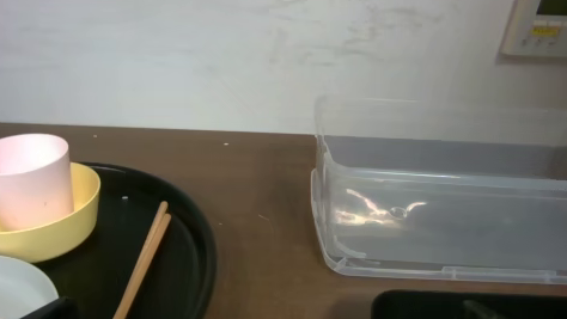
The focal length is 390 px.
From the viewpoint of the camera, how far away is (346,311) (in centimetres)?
30.8

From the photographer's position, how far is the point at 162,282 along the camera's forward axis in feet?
1.042

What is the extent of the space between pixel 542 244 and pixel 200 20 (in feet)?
1.577

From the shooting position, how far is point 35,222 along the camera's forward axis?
0.323 meters

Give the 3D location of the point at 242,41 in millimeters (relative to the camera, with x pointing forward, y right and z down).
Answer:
(562, -60, -169)

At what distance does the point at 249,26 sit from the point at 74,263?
1.252 ft

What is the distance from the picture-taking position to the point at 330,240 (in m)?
0.347

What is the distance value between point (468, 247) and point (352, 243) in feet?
0.334

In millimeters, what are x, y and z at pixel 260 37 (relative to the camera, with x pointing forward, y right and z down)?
(560, -34, -173)

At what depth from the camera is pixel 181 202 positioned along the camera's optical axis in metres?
0.399

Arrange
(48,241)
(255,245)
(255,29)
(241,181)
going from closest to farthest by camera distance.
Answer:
(48,241) < (255,245) < (241,181) < (255,29)

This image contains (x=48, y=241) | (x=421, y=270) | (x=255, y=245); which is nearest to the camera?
(x=48, y=241)

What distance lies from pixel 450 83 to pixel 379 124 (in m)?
0.196

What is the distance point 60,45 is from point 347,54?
0.418 metres

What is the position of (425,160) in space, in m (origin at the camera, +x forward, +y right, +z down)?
(0.504, 0.180, 0.002)

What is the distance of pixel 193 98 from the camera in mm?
596

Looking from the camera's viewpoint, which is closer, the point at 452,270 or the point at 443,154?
the point at 452,270

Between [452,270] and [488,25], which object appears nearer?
[452,270]

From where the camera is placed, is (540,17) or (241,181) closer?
(241,181)

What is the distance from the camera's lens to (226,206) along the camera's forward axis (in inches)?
17.10

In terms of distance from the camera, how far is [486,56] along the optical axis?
1.904 feet

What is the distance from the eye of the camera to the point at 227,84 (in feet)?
1.931

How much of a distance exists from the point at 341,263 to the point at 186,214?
6.34 inches
